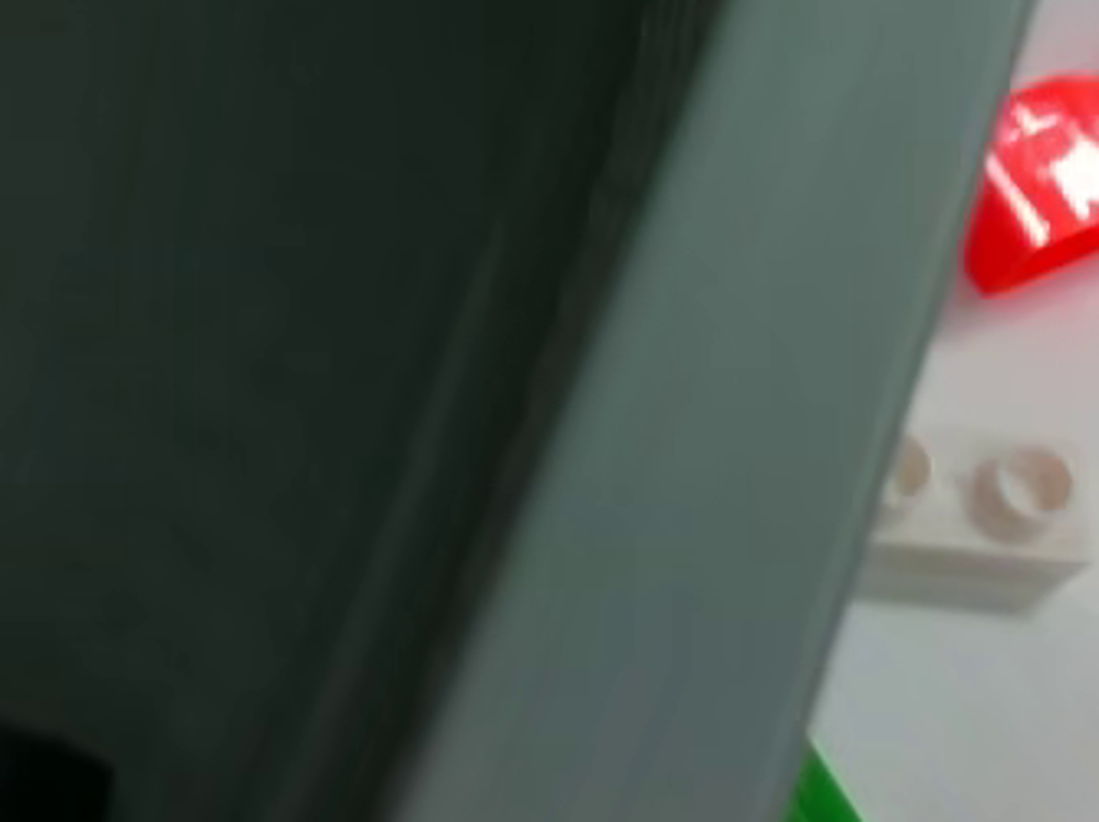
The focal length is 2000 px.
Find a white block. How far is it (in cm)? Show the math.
Position in the image: (985, 514)
Edges: (973, 601), (990, 434)
Span in the image = √((990 − 973)² + (601 − 434)²) = 168 px
Actual span ≈ 1.9 cm
Distance from the camera = focal length × actual span ÷ span in the image = 2000 × 1.9 ÷ 168 = 22.6 cm
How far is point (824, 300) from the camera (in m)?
0.07
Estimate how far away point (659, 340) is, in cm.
6.9
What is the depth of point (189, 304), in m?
0.23
